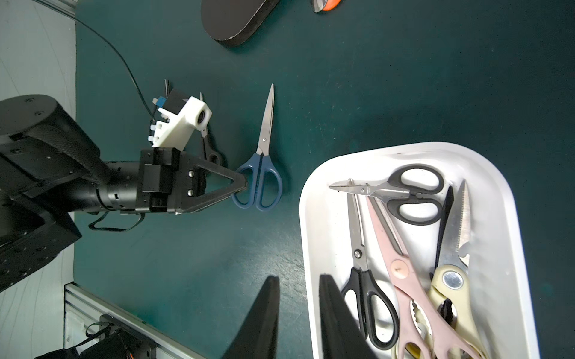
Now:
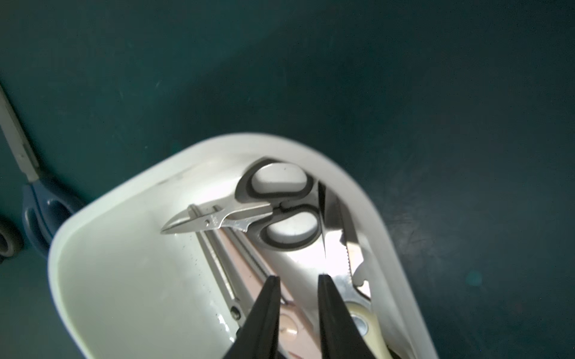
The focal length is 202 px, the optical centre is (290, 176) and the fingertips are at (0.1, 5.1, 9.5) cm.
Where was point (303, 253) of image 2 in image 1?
[419, 229]
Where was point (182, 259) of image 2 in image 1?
[328, 210]
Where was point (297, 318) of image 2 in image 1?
[410, 264]
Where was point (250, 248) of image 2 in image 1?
[386, 214]
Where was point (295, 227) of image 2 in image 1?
[420, 211]
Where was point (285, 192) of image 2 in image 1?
[421, 188]
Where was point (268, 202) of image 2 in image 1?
[409, 190]
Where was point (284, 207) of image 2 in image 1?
[417, 196]
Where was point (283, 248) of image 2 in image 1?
[408, 222]
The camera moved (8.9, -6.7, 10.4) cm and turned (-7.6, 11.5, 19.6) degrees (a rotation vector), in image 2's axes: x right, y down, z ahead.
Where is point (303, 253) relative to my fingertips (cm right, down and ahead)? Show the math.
Match in image 1: (419, 229)
Lens distortion: small
With the camera's turn undone = (419, 229) rotated by (7.6, -11.5, -19.6) degrees = (372, 163)
Shift in y = 163 - 253 = -90 px
Pixels from centre = 163 - 176 = -13 px
Depth = (focal length * move down - pixels from centre * move ahead) / shift = (202 * (-6.7) - (-13) * 10.4) / (-90) = (-1353.4 - (-135.2)) / (-90) = -1218.2 / (-90) = 13.5 cm
Right of the camera ~ 0.9 cm
Down from the camera ~ 4.8 cm
Offset = (right, down, depth) - fingertips = (0.9, 4.8, 13.5) - (0.1, 5.1, 9.5) = (0.8, -0.3, 4.0) cm
If I closed now, would that point be between the fingertips? no
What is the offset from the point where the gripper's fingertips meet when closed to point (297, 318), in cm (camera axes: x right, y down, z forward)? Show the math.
Match in image 1: (410, 264)
Lens distortion: small
With the camera's turn undone = (410, 264) rotated by (7.6, -11.5, -19.6) degrees = (373, 195)
Shift in y = 195 - 318 = -123 px
Pixels from centre = 195 - 176 = 19 px
Depth = (focal length * move down - pixels from centre * move ahead) / shift = (202 * (-6.7) - 19 * 10.4) / (-123) = (-1353.4 - 197.6) / (-123) = -1551 / (-123) = 12.6 cm
Right of the camera ~ 0.4 cm
Down from the camera ~ 8.3 cm
Offset = (right, down, depth) - fingertips = (0.4, 8.3, 12.6) - (0.1, 5.1, 9.5) = (0.3, 3.2, 3.1) cm
If I closed now, would that point be between the fingertips? no
